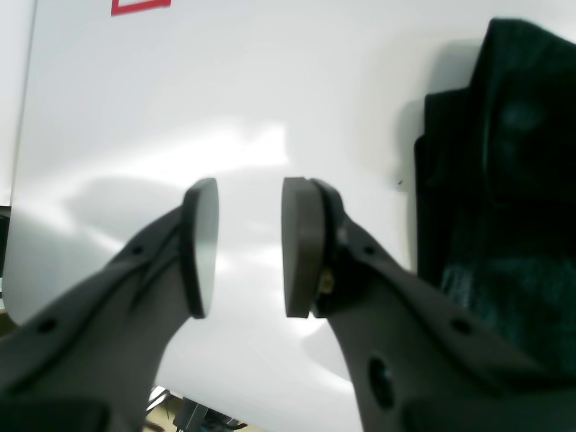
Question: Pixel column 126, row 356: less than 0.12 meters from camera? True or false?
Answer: True.

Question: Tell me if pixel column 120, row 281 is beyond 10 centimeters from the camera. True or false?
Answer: False.

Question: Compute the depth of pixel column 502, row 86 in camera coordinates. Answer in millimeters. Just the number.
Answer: 207

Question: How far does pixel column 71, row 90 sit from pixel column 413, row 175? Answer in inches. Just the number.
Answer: 15.5

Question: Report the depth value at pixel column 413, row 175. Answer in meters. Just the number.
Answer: 0.222

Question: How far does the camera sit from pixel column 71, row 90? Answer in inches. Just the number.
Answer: 14.6

